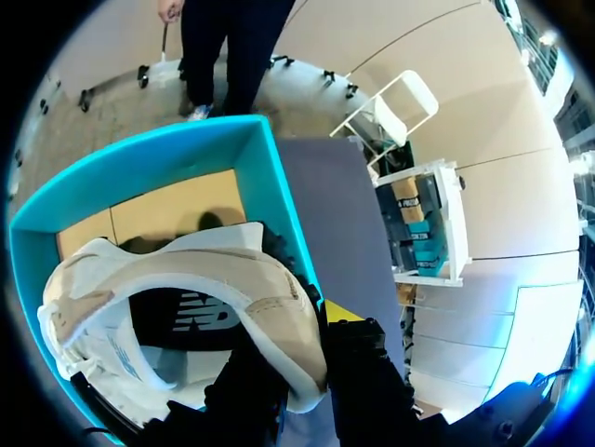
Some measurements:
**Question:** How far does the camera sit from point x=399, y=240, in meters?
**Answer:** Looks like 1.358 meters.

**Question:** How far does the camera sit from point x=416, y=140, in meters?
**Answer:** Looks like 1.581 meters.

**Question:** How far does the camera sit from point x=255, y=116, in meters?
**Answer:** Looks like 0.162 meters.

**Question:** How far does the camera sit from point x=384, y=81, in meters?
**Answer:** Looks like 1.402 meters.

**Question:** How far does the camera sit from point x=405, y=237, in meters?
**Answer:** Looks like 1.298 meters.

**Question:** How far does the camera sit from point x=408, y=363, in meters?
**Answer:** Looks like 1.737 meters.

